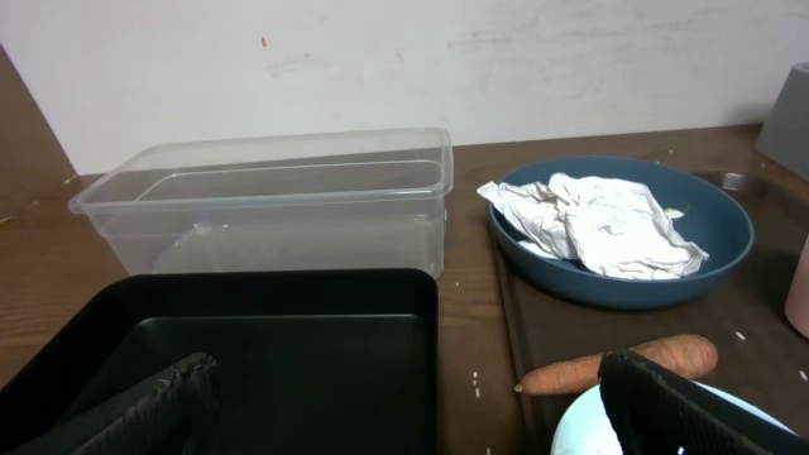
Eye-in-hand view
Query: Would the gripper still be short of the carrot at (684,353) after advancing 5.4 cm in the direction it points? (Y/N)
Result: Y
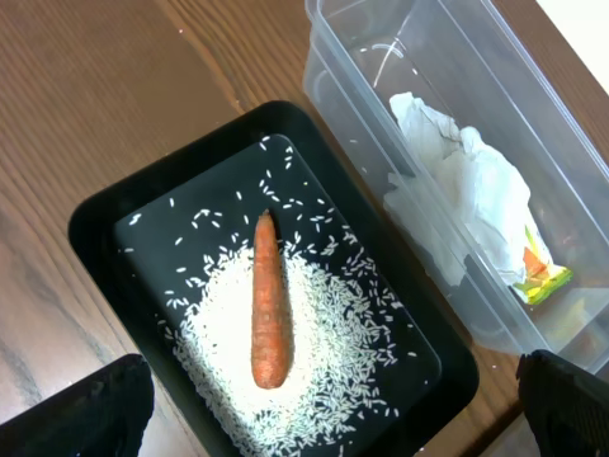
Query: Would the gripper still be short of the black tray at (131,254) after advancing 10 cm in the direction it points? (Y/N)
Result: Y
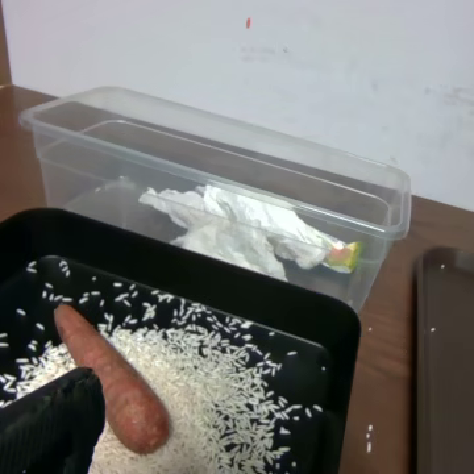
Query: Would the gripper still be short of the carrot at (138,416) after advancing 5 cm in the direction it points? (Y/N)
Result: Y
